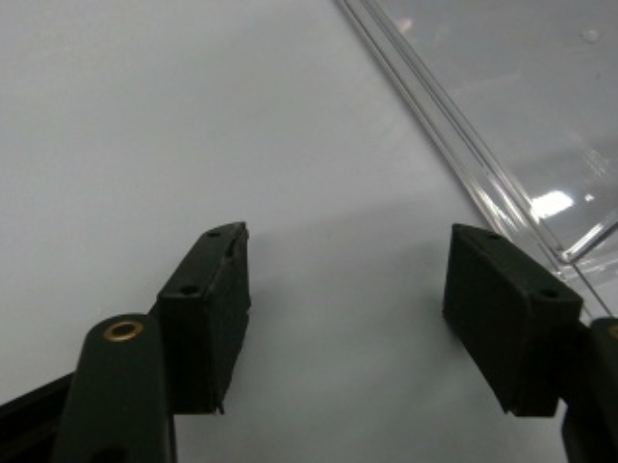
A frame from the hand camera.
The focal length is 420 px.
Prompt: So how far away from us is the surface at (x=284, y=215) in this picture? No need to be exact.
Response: The surface at (x=284, y=215) has a depth from the camera of 13 centimetres.

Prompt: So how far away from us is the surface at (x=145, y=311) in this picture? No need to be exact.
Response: The surface at (x=145, y=311) has a depth from the camera of 11 centimetres.

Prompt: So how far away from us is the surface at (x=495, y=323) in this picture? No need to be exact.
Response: The surface at (x=495, y=323) has a depth from the camera of 7 centimetres.

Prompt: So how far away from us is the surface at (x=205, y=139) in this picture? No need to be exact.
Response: The surface at (x=205, y=139) has a depth from the camera of 14 centimetres.

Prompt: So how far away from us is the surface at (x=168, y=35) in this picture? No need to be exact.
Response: The surface at (x=168, y=35) has a depth from the camera of 18 centimetres.

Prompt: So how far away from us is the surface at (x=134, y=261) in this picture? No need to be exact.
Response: The surface at (x=134, y=261) has a depth from the camera of 12 centimetres.

